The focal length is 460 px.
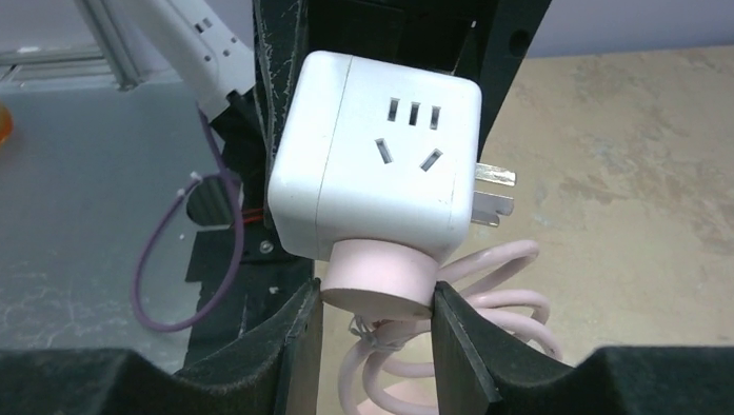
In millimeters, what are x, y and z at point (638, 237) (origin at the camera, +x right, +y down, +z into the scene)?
(287, 32, 470)

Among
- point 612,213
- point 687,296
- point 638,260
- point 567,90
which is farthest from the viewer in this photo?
point 567,90

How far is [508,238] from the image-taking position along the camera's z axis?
48.3cm

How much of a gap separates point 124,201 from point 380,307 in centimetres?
51.0

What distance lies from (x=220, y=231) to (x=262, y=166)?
0.10m

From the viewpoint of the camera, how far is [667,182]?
20.38 inches

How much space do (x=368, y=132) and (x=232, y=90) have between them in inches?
12.41

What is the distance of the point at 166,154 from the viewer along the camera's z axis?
1.979 ft

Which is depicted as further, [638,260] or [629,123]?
[629,123]

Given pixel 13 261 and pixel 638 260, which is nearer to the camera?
pixel 638 260

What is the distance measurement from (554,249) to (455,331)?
0.41 metres

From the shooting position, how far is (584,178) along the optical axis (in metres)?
0.53

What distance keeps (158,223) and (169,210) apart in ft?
0.06

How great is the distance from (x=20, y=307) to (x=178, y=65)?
291 millimetres

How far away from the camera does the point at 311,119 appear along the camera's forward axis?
5.23 inches

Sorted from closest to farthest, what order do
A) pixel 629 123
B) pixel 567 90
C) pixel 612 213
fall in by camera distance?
1. pixel 612 213
2. pixel 629 123
3. pixel 567 90

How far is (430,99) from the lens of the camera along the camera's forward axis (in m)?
0.14

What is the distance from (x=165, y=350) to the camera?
423 millimetres

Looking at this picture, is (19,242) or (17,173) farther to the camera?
(17,173)

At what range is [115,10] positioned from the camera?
654 mm

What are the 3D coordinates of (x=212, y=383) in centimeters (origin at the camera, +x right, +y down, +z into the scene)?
(-2.2, 2.6, 6.7)

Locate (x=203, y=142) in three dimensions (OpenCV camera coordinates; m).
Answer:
(-0.216, -0.086, 0.613)

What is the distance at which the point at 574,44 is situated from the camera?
719 mm
